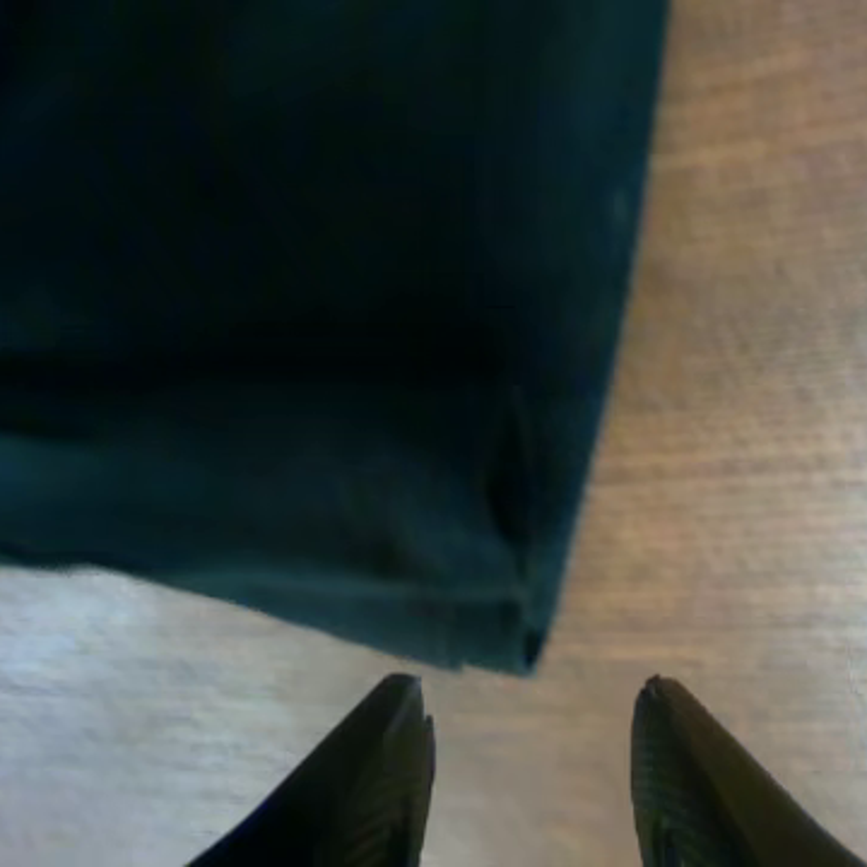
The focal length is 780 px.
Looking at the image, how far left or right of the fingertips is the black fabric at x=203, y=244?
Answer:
left: 0.054 metres
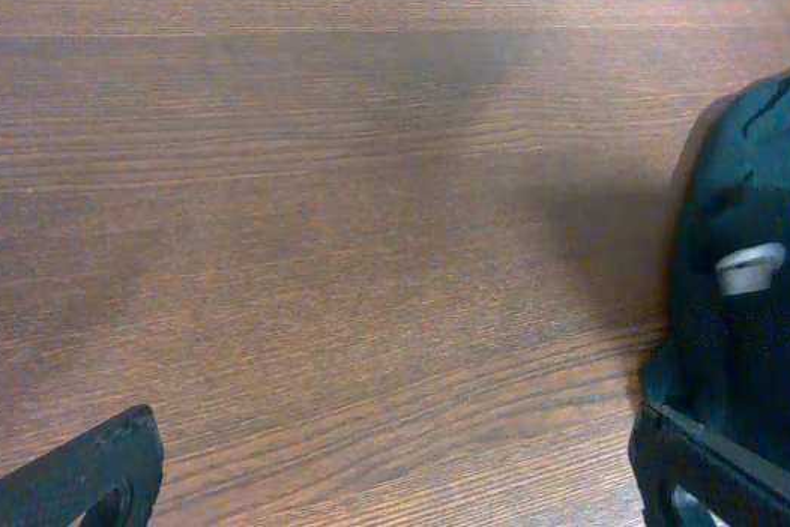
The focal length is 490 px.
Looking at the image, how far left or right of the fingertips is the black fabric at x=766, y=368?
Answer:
right: 0.209 metres
